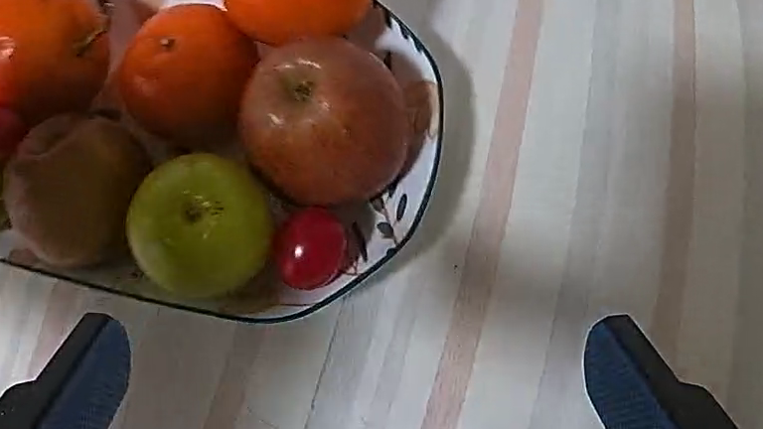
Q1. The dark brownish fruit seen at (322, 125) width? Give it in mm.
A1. 59

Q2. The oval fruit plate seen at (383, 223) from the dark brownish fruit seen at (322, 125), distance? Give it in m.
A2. 0.051

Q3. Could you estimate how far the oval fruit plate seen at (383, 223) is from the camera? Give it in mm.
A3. 232

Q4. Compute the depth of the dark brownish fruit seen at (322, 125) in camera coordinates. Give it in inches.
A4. 8.0

